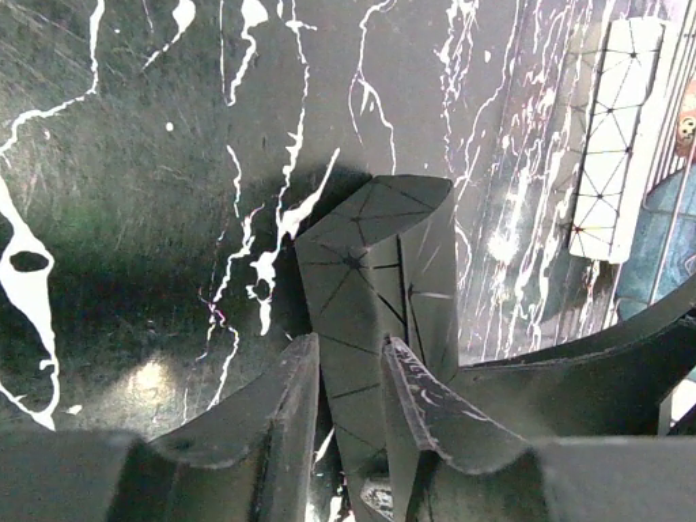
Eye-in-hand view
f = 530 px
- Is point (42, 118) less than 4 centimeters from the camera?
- Nope
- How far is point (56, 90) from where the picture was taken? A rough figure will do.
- That's 11 centimeters.
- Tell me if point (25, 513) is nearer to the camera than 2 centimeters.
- Nope
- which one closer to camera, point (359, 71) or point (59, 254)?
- Going with point (59, 254).
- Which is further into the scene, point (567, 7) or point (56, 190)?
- Point (567, 7) is further away.
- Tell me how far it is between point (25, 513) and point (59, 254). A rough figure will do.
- Just about 10 centimeters.
